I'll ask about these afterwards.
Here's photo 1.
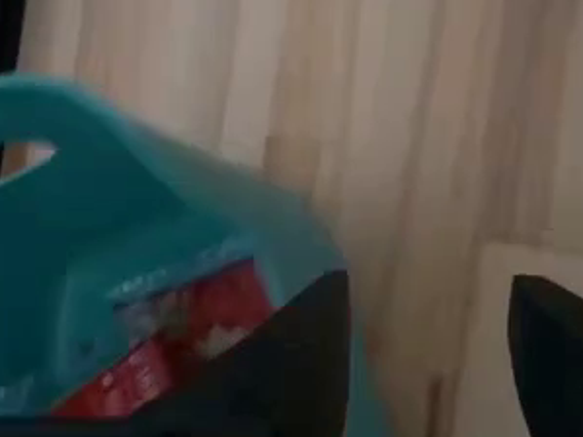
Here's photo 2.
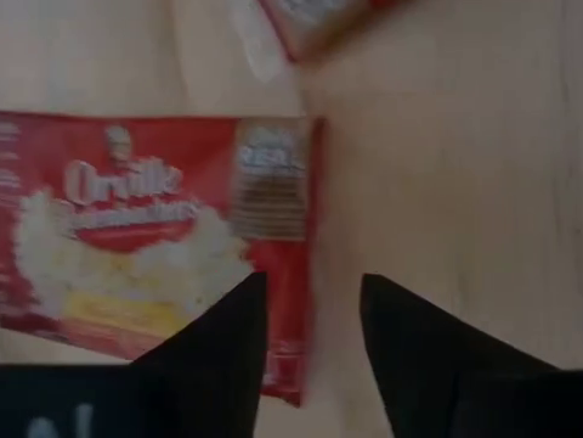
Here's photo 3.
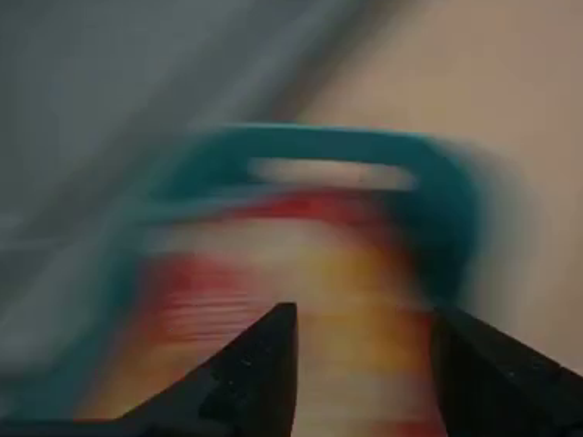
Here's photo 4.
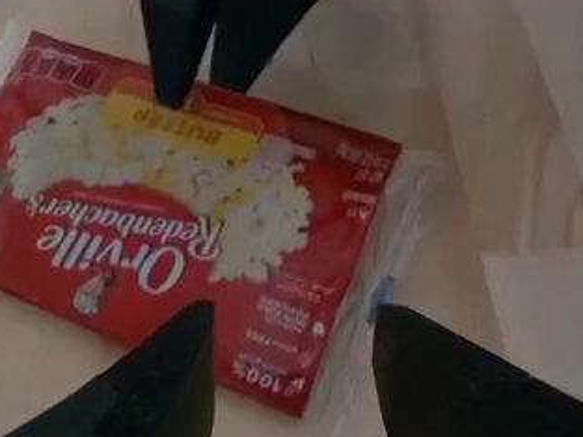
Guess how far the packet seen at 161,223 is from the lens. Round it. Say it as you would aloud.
twenty-three centimetres
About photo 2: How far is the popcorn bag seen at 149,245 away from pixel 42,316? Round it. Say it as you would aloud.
seven centimetres
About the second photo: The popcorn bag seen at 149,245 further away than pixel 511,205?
yes
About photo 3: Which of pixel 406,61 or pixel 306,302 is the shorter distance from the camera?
pixel 306,302
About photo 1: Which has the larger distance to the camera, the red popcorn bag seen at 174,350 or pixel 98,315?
pixel 98,315
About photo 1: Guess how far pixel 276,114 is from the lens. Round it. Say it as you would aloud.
twenty-six centimetres
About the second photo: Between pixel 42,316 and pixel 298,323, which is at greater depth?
pixel 42,316
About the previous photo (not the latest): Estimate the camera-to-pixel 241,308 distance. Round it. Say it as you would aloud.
twenty-two centimetres
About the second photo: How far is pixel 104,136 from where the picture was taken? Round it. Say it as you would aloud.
sixteen centimetres
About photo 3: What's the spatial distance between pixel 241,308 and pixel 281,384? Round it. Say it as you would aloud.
fourteen centimetres
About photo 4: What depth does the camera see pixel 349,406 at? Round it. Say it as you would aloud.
twenty centimetres
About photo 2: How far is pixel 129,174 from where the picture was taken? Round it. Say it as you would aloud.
fifteen centimetres
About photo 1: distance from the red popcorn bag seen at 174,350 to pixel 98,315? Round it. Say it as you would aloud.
six centimetres
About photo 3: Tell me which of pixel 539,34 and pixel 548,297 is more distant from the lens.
pixel 539,34
